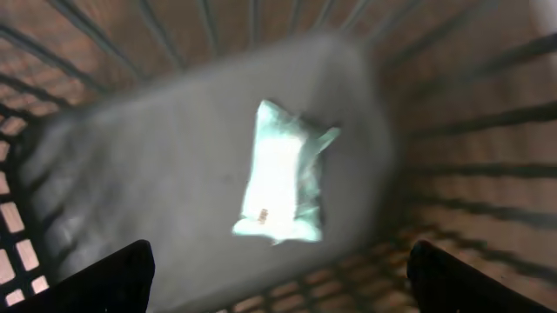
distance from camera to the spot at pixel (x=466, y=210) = 23.6 cm
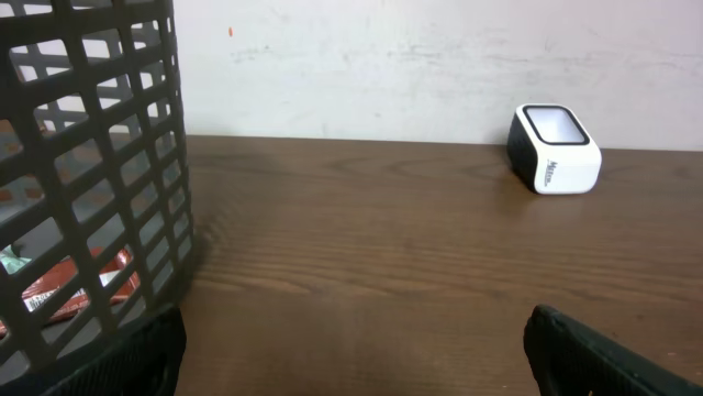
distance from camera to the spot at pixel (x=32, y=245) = 31.5 cm
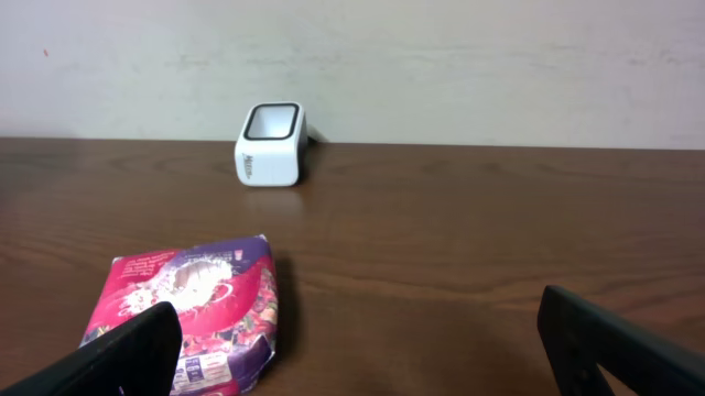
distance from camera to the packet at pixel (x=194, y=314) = 23.8 cm
